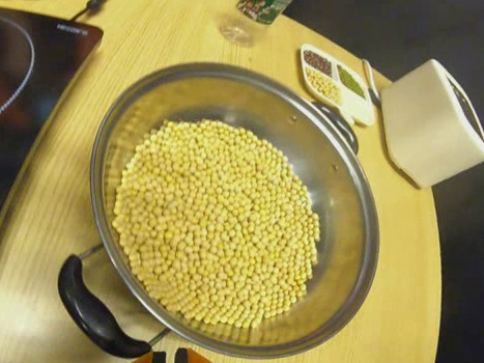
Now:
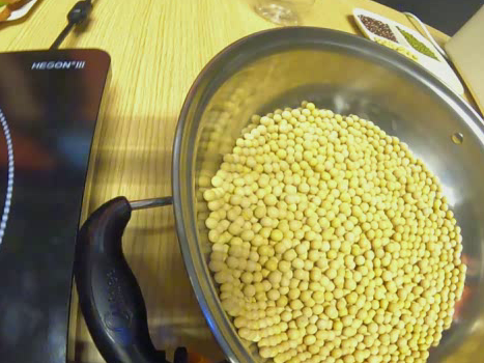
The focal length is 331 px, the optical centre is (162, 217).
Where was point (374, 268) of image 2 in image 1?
[220, 226]
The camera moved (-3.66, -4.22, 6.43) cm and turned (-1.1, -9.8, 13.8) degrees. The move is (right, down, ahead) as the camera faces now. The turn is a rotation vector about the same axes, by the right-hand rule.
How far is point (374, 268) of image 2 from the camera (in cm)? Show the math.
In image 1: (220, 226)
Lens distortion: too large to triangulate
Estimated depth ≈ 14.9 cm
